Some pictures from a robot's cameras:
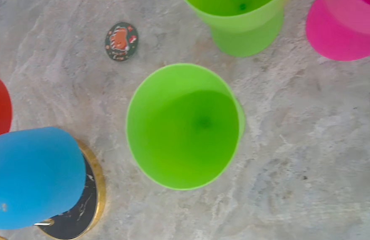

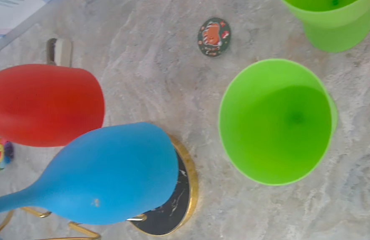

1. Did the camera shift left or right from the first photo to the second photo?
Left.
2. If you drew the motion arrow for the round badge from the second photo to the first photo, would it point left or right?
Left.
